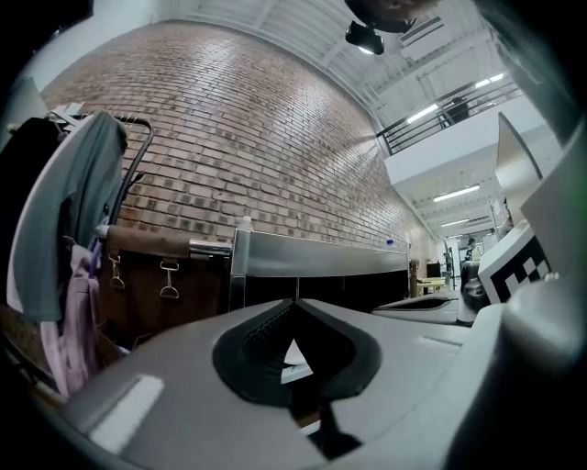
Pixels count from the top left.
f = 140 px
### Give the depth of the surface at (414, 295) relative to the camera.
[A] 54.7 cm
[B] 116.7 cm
A

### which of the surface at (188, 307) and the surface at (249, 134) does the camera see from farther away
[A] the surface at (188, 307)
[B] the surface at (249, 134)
B

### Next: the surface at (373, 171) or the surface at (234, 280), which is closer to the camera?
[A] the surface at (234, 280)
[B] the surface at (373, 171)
A

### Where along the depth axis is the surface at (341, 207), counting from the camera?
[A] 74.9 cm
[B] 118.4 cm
B

